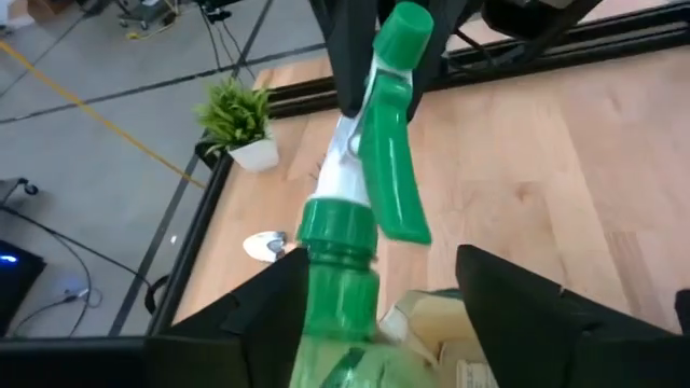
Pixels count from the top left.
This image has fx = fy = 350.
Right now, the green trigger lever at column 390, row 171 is 3cm from the gripper tips.
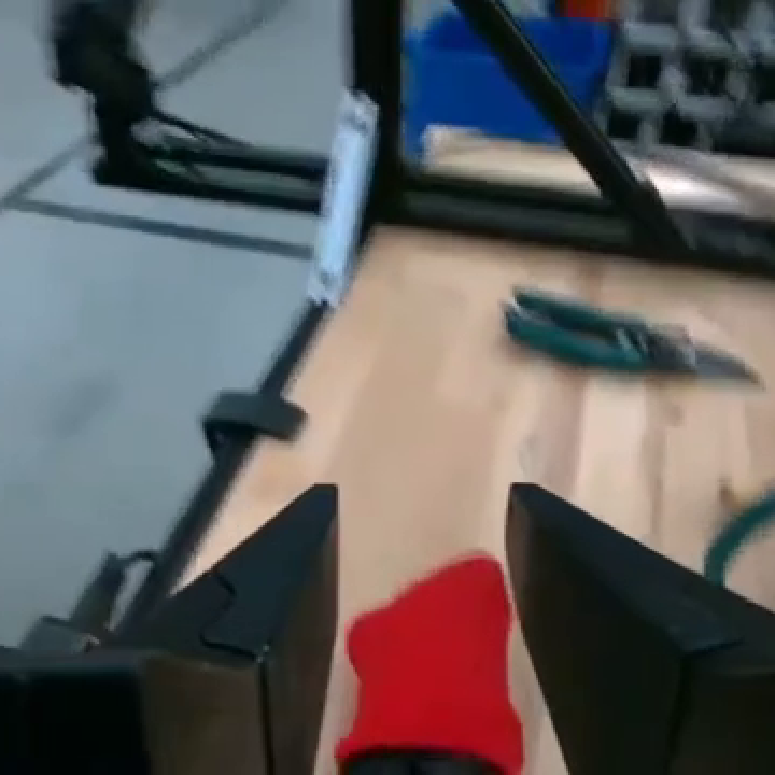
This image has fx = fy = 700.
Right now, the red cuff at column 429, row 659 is 18cm from the gripper tips.
